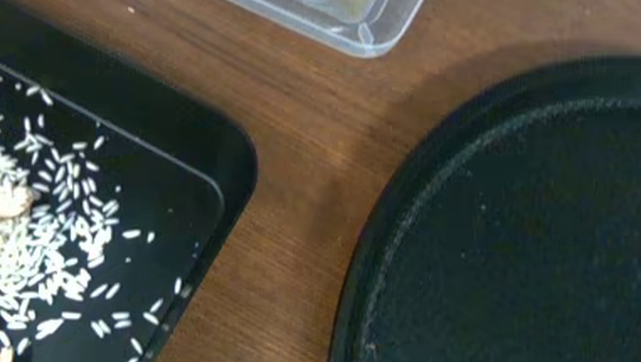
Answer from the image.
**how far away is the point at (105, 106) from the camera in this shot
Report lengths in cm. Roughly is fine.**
23 centimeters.

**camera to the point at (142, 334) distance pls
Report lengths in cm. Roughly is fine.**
20 centimeters or so.

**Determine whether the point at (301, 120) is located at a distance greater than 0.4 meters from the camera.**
no

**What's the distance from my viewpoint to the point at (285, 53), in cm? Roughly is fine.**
The camera is 27 centimeters from the point at (285, 53).

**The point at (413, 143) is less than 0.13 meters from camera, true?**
no

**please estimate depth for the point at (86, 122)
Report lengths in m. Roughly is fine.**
Somewhere near 0.23 meters.

